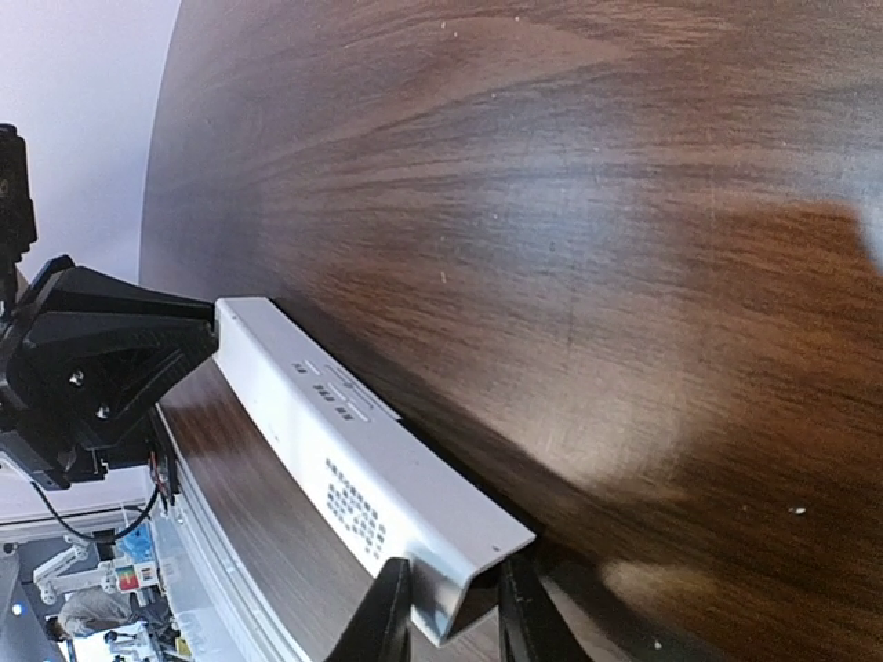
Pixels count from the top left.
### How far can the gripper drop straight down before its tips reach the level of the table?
About 0.017 m.

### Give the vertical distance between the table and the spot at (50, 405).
About 0.099 m.

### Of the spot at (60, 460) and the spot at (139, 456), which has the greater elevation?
The spot at (60, 460).

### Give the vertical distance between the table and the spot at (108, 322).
About 0.070 m.

